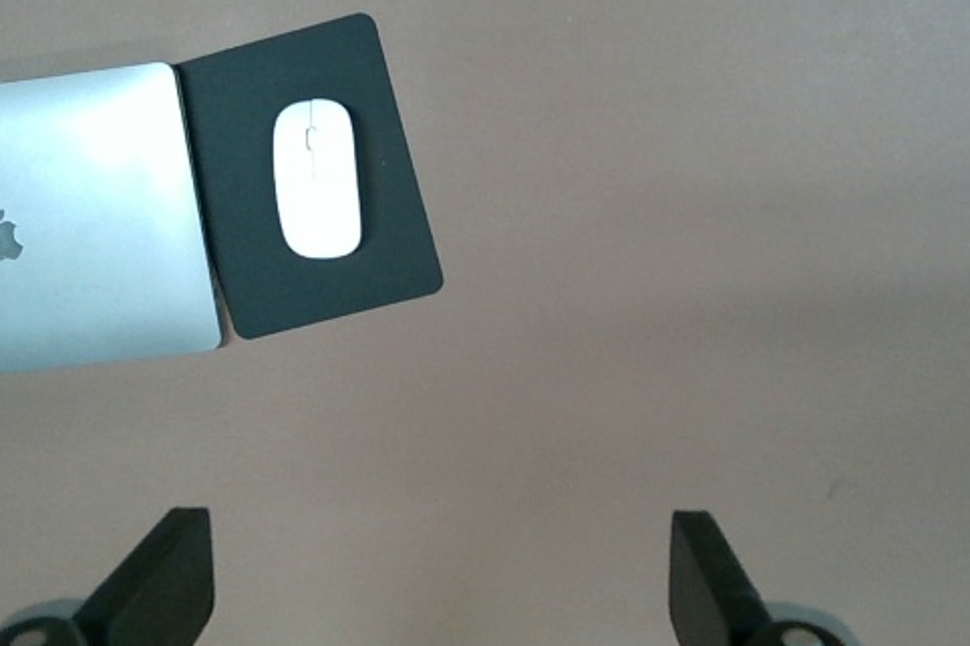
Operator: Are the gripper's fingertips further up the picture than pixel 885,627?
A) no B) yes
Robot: B
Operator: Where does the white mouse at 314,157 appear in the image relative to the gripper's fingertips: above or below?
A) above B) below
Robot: A
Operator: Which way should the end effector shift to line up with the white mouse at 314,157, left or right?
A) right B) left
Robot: B
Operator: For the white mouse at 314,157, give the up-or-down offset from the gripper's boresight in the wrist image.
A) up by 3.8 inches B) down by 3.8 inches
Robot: A
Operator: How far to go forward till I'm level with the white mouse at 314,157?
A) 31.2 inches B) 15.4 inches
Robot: B
